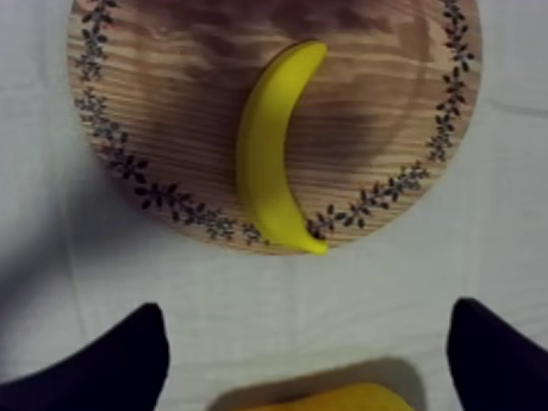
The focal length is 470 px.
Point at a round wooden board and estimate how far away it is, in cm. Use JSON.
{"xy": [173, 47], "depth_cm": 28.2}
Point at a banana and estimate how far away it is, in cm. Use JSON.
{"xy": [265, 191], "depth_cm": 28.9}
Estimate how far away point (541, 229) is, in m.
0.409
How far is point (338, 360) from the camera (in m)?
0.388
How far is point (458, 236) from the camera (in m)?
0.384
